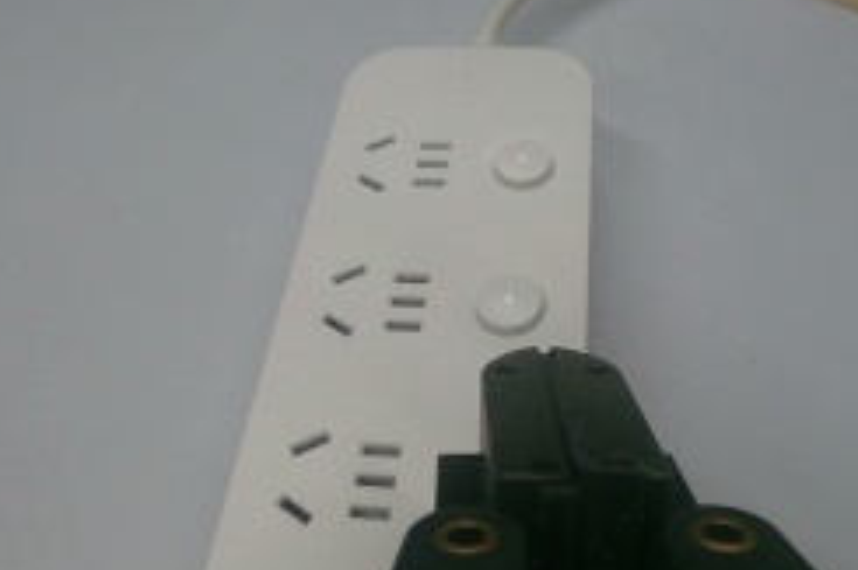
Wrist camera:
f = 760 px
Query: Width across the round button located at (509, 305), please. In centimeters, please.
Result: 1.4 centimeters
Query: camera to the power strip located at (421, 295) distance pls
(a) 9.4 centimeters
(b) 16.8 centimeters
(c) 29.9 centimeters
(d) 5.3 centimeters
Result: (b) 16.8 centimeters
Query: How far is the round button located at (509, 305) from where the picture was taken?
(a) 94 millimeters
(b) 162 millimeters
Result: (b) 162 millimeters
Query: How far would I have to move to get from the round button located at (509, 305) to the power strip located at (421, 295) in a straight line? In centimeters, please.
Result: 2.0 centimeters
